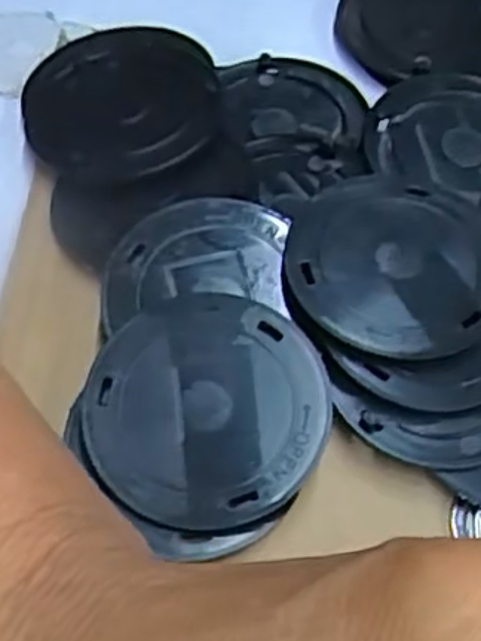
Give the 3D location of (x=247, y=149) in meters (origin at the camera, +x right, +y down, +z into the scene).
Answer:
(0.003, -0.056, 0.292)

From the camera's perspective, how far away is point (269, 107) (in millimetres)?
311

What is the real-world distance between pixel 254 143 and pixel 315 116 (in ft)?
0.088

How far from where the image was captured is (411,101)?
0.303 m

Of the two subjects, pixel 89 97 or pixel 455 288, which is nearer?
pixel 455 288

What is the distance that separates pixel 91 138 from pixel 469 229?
0.124m

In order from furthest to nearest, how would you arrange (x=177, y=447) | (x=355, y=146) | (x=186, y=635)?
1. (x=355, y=146)
2. (x=177, y=447)
3. (x=186, y=635)

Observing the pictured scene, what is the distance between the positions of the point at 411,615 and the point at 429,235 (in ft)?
0.539

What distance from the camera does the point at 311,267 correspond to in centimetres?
25.1

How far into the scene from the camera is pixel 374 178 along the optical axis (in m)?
0.274

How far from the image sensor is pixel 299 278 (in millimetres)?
250

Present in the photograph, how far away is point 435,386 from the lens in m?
0.238

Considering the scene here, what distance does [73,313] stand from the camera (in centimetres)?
26.4

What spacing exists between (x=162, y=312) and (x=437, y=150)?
0.363 feet

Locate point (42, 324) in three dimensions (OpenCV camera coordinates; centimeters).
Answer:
(-6.0, 0.2, 26.5)

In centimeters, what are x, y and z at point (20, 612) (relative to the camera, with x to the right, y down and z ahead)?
(-3.7, 4.9, 14.1)

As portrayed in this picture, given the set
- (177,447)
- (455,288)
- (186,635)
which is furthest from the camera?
(455,288)

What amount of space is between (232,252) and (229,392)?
0.047m

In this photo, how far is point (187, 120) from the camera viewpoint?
28.9 cm

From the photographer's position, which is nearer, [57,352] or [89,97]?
[57,352]

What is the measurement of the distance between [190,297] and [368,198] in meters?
0.066

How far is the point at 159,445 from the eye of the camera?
227mm

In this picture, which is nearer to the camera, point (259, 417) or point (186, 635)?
point (186, 635)
